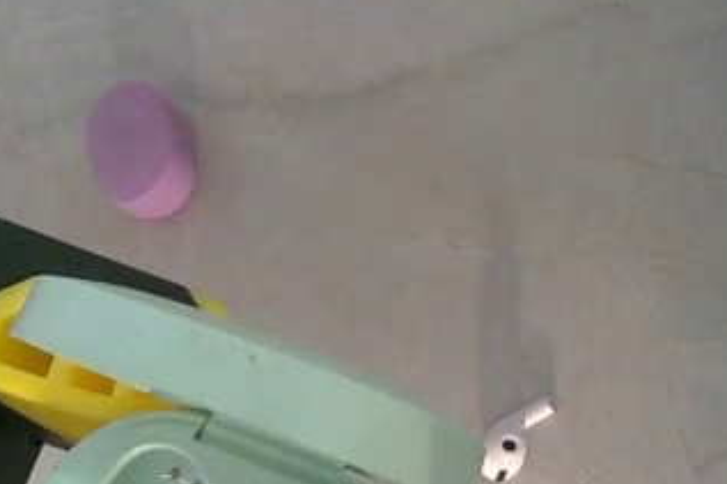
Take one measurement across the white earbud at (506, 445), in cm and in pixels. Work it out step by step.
Physical size ≈ 3.0 cm
Endpoints: (487, 478), (532, 403)
Size in pixels = √((532 - 487)² + (478 - 403)²) = 87 px
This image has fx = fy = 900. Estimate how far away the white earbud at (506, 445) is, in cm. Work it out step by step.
Distance = focal length · physical size / size in pixels = 900 · 3.0 / 87 = 31.0 cm
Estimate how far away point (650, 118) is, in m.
0.309
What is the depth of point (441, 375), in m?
0.319
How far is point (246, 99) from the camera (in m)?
0.385
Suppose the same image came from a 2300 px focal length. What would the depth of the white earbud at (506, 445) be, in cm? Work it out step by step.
Distance = focal length · physical size / size in pixels = 2300 · 3.0 / 87 = 79.3 cm
